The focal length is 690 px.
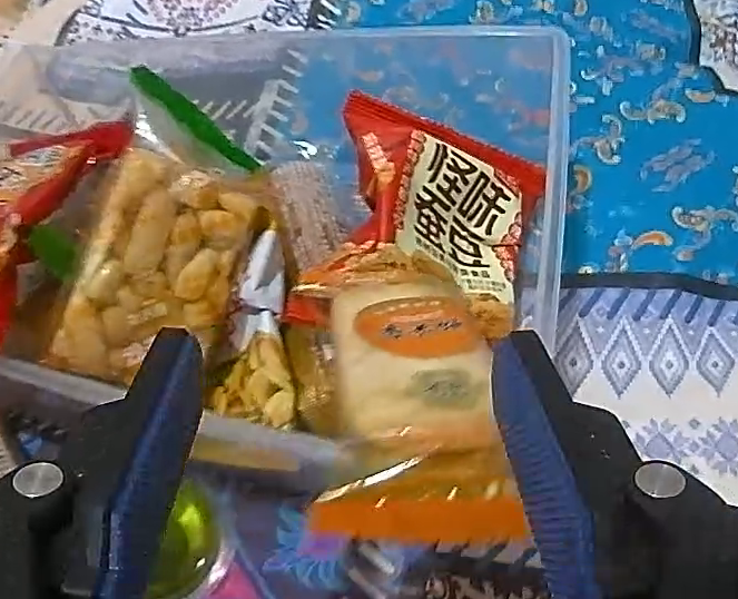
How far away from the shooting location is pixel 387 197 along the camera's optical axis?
0.211 m

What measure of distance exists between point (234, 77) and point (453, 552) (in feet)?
0.863

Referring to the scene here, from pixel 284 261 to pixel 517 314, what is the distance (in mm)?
81

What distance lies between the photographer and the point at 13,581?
0.062m

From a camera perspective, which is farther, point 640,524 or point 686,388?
point 686,388

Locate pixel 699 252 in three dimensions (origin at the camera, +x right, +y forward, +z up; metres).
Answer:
(0.130, 0.248, 0.014)

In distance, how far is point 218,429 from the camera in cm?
16.9

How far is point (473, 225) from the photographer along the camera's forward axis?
24.2 cm

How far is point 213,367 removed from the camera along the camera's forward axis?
0.215 metres

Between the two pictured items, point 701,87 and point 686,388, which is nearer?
point 686,388

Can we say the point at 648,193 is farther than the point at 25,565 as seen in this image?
Yes

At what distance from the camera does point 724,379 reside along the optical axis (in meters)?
0.217

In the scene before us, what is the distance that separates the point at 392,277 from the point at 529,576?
0.101 m

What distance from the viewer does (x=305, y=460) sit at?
0.167 meters

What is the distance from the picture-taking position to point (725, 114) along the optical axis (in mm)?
285

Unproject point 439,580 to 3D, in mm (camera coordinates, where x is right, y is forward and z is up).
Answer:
(21, 198, -86)

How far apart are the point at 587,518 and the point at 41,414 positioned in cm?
22.1

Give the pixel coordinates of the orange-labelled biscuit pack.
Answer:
(414, 361)
